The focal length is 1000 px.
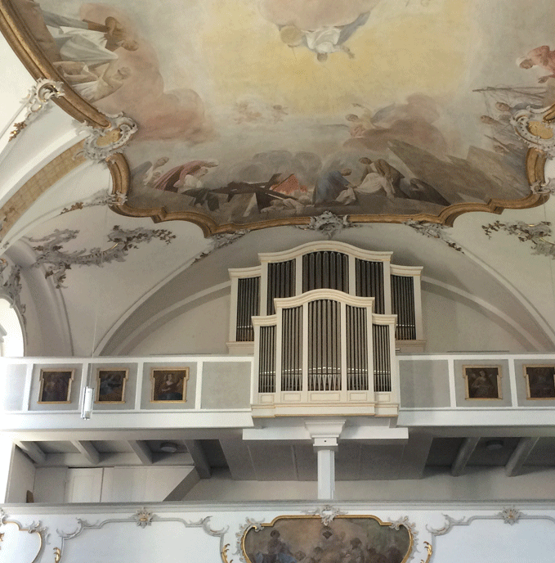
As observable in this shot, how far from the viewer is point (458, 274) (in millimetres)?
18746

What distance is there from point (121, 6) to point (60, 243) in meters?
6.17

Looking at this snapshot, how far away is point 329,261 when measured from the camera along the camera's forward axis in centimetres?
1823

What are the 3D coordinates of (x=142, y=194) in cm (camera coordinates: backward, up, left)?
(-1636, 142, 220)

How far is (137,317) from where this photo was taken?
19.5 meters

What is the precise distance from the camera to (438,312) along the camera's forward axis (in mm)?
19407

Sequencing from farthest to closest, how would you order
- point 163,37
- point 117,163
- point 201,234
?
point 201,234 → point 117,163 → point 163,37

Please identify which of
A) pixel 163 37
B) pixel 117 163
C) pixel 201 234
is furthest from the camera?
pixel 201 234

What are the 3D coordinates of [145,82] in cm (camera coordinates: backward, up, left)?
(-1351, 270, 180)

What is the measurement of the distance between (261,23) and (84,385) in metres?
7.18

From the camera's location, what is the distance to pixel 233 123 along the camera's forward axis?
1478 centimetres

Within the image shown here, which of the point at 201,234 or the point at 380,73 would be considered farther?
the point at 201,234

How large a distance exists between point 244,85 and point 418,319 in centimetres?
611

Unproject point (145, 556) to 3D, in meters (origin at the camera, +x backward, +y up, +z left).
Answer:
(-15.06, -4.05, 1.93)

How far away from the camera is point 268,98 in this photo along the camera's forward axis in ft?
46.6

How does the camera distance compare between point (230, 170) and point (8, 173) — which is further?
point (230, 170)

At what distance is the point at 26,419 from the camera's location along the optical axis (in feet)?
54.4

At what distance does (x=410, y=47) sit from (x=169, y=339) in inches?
355

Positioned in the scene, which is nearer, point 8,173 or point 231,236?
point 8,173

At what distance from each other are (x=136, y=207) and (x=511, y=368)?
678cm

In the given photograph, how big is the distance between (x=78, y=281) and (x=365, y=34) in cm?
805

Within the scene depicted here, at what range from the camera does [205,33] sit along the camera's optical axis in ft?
41.6

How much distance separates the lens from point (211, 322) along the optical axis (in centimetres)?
1986
